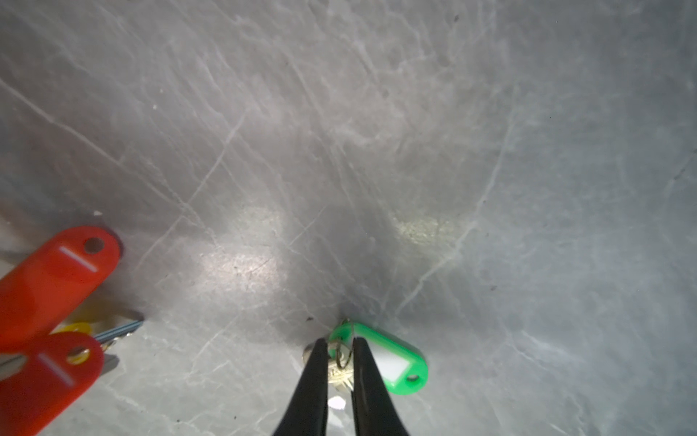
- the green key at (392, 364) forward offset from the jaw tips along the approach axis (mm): 6
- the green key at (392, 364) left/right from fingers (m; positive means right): +0.024
